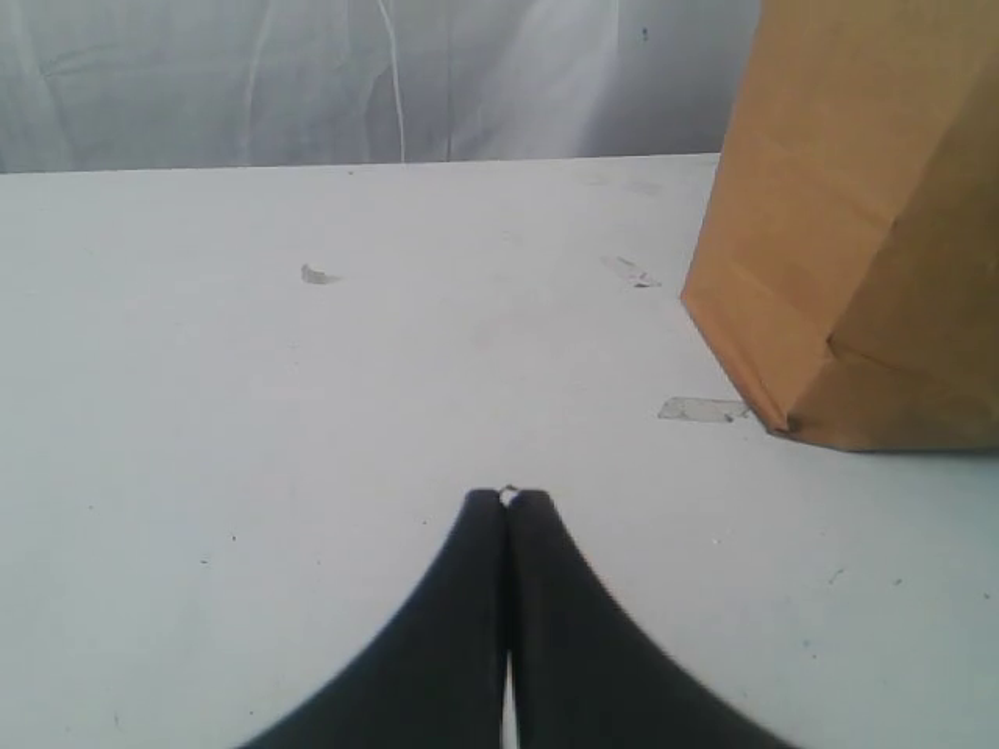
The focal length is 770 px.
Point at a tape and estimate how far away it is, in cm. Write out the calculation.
Pixel: (703, 409)
Endpoints: (662, 408), (751, 412)
Size in the image = √((751 − 662)² + (412 − 408)²) = 89 px
Physical size ≈ 4.9 cm
Depth = focal length × physical size ÷ size in the image = 770 × 4.9 ÷ 89 = 42.4 cm
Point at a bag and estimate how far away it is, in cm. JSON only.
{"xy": [859, 234], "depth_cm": 34.1}
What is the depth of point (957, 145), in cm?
28.8
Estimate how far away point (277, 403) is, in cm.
40.6
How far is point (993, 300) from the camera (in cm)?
32.4
